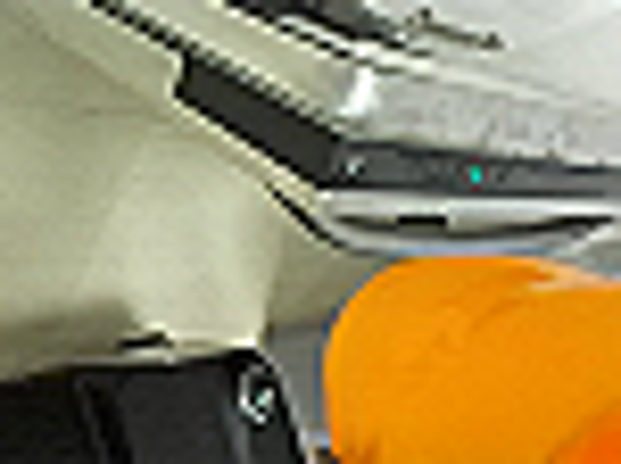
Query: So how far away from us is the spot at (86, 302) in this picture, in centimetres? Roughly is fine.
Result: 103cm
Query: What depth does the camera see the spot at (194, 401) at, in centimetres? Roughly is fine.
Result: 79cm
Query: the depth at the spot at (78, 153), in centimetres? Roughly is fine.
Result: 107cm
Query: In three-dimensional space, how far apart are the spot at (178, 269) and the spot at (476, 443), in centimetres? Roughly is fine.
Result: 108cm
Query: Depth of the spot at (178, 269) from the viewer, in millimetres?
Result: 1172mm
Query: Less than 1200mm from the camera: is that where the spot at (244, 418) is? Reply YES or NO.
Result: YES
